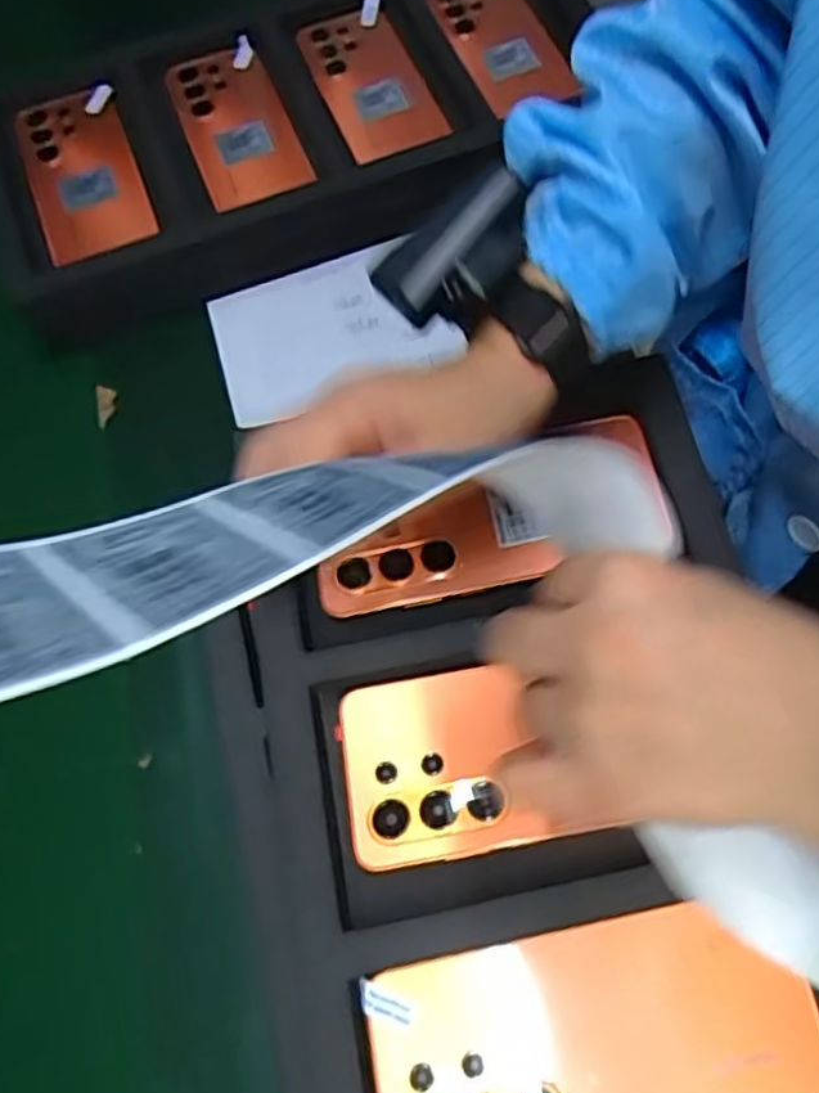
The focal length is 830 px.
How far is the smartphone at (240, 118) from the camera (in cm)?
63.6
